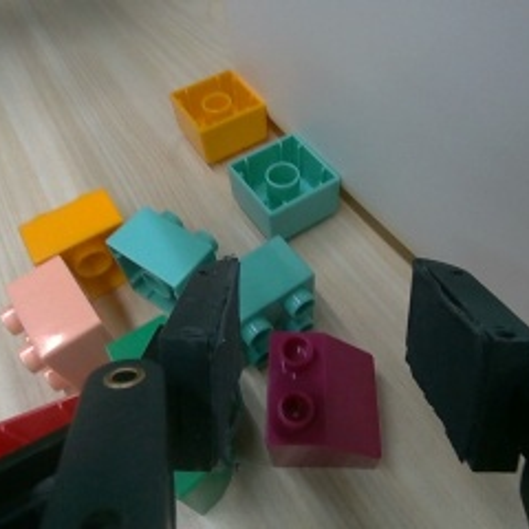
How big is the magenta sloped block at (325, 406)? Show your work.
Physical span ≈ 3.7 cm
Edge pixels: (325, 333), (325, 466)
Apparent span = 466 − 333 = 133 px
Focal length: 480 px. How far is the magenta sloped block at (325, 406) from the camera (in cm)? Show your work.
Depth = focal length × physical span / apparent span = 480 × 3.7 / 133 = 13.4 cm
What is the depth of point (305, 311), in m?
0.150
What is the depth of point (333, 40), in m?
0.143
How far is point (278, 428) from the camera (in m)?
0.122
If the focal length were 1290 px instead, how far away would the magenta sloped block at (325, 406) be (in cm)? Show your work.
Depth = focal length × physical span / apparent span = 1290 × 3.7 / 133 = 35.9 cm
